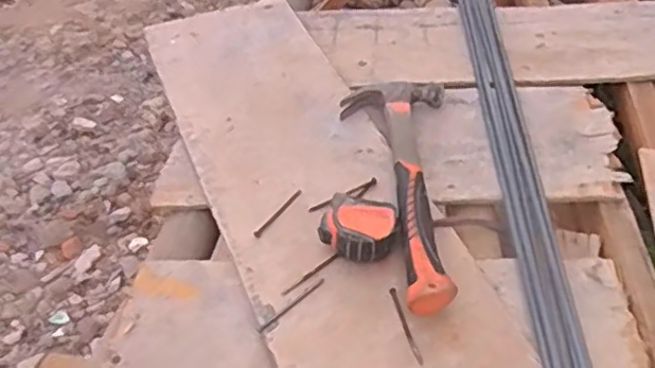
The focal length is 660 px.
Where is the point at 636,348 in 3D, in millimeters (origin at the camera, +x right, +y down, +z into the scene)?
(268, 142, 561)

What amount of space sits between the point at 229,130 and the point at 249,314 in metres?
0.272

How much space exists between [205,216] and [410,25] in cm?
44.3

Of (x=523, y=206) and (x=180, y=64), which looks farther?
(x=180, y=64)

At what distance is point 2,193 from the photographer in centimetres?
213.5

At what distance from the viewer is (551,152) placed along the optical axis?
73.9cm

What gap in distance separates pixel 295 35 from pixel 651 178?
501 millimetres

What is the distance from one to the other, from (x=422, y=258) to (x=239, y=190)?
0.231 metres

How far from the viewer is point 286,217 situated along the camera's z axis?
67.0cm

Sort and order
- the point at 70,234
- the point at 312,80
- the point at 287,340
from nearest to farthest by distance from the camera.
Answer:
the point at 287,340
the point at 312,80
the point at 70,234

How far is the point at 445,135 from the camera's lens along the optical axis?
30.27 inches

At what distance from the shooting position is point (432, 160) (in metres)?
0.735

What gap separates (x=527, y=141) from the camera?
2.473 ft

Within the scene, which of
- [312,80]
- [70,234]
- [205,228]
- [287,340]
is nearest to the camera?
[287,340]

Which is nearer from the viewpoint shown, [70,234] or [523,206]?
[523,206]

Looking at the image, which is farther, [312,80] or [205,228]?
[312,80]

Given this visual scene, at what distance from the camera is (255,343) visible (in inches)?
22.52

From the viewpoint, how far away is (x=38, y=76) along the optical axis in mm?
2564

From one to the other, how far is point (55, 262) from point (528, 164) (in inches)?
63.07

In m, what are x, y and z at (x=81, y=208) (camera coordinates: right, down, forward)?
(-0.758, 0.074, 2.087)

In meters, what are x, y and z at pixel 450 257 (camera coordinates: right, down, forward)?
(0.117, 0.069, 0.619)

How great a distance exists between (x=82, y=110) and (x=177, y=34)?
1.650m

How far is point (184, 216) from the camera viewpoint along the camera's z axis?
0.709 m
